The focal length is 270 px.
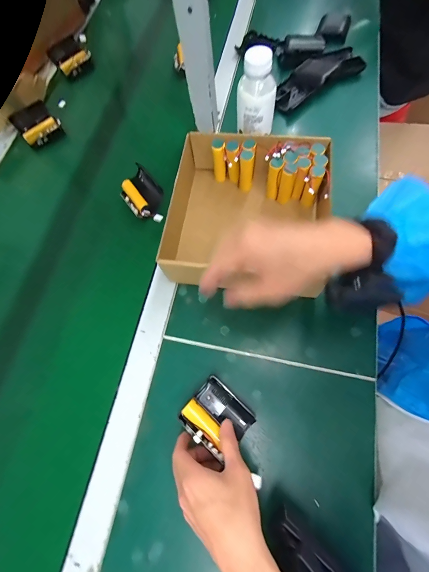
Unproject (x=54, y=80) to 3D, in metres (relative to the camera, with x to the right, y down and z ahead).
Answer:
(-0.389, -0.499, 0.647)

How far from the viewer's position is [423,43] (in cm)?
74.6

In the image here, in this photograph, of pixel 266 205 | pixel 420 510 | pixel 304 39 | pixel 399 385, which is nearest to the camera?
pixel 420 510

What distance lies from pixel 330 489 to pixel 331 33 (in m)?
0.833

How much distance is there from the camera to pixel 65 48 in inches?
25.28

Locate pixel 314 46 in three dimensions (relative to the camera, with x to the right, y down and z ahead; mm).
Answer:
(210, -504, 559)

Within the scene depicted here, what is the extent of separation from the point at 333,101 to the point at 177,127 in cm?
54.9

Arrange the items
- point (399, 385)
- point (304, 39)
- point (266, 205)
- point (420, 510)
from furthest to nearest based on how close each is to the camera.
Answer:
point (304, 39)
point (266, 205)
point (399, 385)
point (420, 510)

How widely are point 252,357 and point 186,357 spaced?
0.310ft

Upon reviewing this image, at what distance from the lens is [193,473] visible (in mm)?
267

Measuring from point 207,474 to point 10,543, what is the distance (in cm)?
41.5

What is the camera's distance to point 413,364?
1.046ft

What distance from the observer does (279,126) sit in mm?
555

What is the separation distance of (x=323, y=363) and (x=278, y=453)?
129 mm

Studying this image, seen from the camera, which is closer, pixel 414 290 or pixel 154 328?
pixel 414 290

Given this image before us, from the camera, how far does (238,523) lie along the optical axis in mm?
235

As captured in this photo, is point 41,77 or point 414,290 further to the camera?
point 41,77

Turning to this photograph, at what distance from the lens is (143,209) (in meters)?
0.454

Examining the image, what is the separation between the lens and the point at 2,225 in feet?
1.842

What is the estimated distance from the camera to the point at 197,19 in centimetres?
36.4

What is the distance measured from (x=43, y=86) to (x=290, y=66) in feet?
1.906

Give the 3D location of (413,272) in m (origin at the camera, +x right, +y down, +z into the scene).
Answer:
(0.194, -0.013, 0.259)

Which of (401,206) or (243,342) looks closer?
(401,206)
